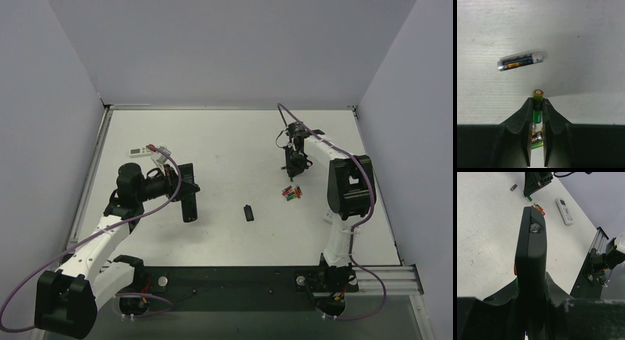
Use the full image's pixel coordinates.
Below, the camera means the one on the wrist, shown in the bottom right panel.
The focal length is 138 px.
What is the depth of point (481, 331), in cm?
3.0
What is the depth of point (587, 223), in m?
0.720
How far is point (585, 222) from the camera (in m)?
0.709
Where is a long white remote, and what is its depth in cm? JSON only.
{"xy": [564, 206], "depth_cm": 59.1}
